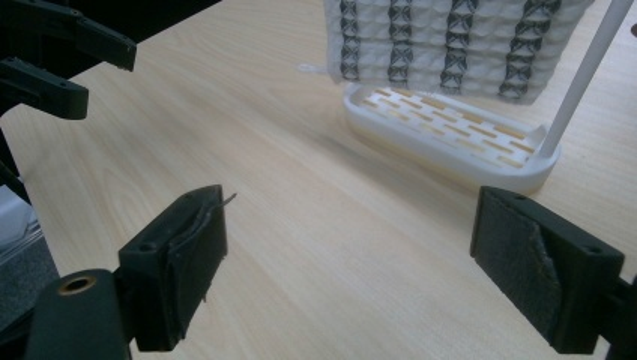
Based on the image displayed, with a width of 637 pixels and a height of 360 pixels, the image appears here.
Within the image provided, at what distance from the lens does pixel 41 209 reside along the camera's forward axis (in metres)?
0.300

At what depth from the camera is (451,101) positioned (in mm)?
269

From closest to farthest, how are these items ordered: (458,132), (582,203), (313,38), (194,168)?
(582,203), (458,132), (194,168), (313,38)

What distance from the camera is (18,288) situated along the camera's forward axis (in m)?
1.042

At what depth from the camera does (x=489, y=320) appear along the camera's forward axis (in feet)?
0.577

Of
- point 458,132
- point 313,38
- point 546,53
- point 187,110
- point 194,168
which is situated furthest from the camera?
point 313,38

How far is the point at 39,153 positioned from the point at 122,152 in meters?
0.111

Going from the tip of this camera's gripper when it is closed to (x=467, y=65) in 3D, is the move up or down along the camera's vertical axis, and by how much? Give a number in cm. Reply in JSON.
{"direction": "up", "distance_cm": 7.3}

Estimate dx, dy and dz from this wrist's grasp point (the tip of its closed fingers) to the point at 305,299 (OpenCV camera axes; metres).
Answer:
(-0.016, 0.068, 0.090)

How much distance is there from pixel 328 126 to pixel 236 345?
0.190 metres

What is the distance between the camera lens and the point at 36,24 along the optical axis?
0.228 meters

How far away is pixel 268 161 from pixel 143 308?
0.224 metres

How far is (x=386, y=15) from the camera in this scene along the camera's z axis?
0.620 feet

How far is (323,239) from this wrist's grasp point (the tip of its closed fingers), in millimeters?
119

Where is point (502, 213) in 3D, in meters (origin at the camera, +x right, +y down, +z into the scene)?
(0.049, 0.009, 0.086)

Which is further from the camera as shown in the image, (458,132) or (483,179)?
(458,132)

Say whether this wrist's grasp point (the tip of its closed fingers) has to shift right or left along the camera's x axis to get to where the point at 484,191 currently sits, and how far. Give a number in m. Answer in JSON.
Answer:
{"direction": "right", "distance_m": 0.039}

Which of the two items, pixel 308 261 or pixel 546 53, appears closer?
pixel 546 53

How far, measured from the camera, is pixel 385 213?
9.06 inches

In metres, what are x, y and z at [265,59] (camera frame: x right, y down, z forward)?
(-0.064, -0.146, 0.395)

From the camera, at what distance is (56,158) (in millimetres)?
346

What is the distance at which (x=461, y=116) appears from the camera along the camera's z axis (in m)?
0.260

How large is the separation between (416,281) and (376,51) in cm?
14.6

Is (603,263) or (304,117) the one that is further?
(304,117)

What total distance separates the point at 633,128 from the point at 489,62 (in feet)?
0.489

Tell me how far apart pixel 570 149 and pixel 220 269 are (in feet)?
0.869

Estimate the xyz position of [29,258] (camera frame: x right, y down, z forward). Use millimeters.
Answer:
(-990, 272, 1113)
